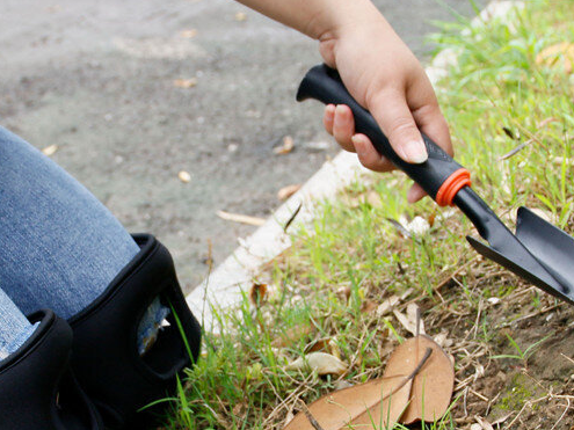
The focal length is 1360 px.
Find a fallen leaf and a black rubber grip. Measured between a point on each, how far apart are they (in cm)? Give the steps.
Fallen leaf: pixel (340, 424), depth: about 92.4 cm
Black rubber grip: pixel (369, 126), depth: about 94.3 cm
Gap across the image: about 20.6 cm
Depth gap = 94.3 - 92.4 = 1.9 cm
Distance = sqrt(gap across the image^2 + depth gap^2) = sqrt(20.6^2 + 1.9^2) = 20.7 cm
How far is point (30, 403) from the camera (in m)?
0.870
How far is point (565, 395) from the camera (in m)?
0.880
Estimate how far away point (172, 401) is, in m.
0.991
